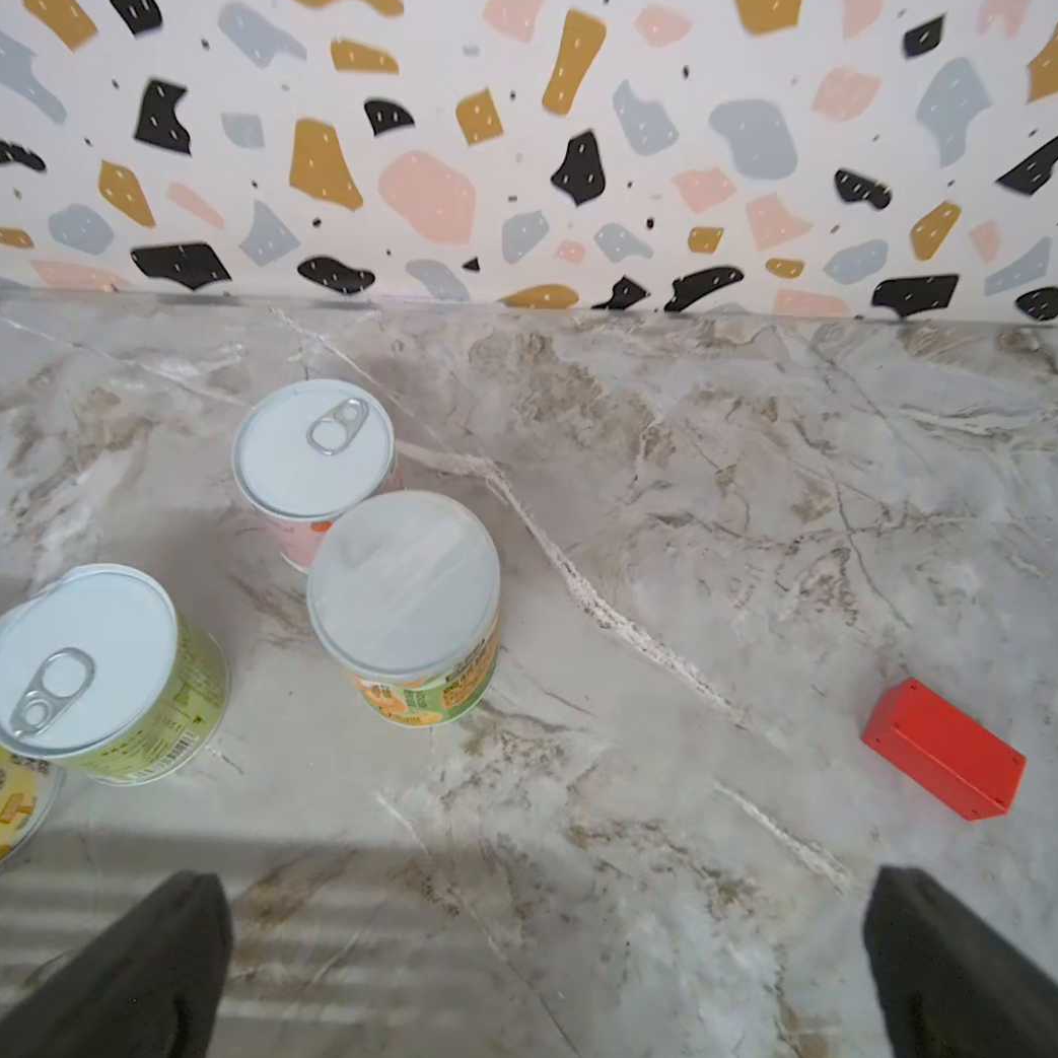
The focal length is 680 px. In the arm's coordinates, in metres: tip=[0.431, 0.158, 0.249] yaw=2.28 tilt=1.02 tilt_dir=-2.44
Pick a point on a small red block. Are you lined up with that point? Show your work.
Small red block: at (942, 751)
Where the gripper would land if it went straight down: (544, 947)
Gap right in the picture ≈ 0.180 m
Gap up in the picture ≈ 0.073 m
Picture right, in the arm's axes = (cos(yaw), sin(yaw)) = (cos(2.28), sin(2.28)) = (-0.651, 0.759)
Picture up, in the arm's axes = (-sin(yaw), cos(yaw)) = (-0.759, -0.651)
Move = gap right × picture right + gap up × picture up = 0.180 × (-0.651, 0.759) + 0.073 × (-0.759, -0.651) = (-0.173, 0.089) m
New position = tip + move = (0.431, 0.158) + (-0.173, 0.089) = (0.258, 0.247) m
Length of the move = √((-0.173)² + 0.089²) = 0.195 m
Lined up (within 0.02 m)? 0.195 ≥ 0.02, so no
